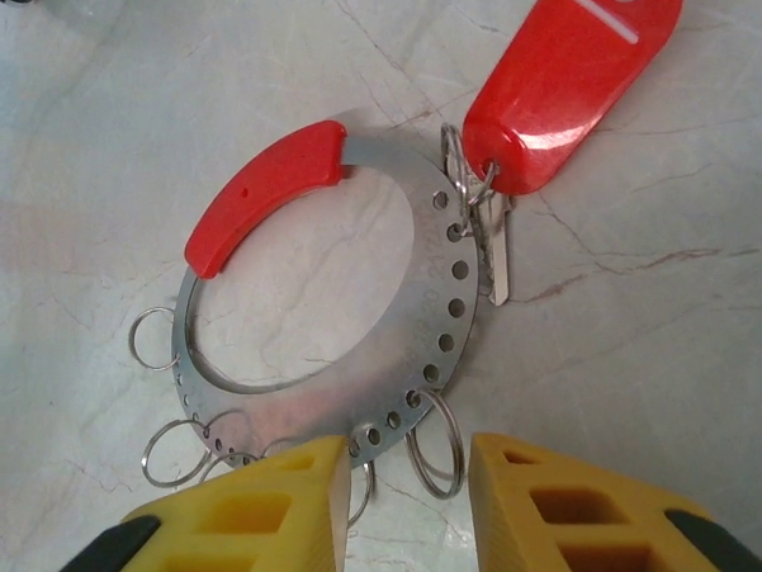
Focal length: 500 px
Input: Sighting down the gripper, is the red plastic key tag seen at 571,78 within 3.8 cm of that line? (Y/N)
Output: N.
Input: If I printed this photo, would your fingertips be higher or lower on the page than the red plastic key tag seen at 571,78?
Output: Lower.
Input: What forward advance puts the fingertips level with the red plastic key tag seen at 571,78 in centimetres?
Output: 2.7 cm.
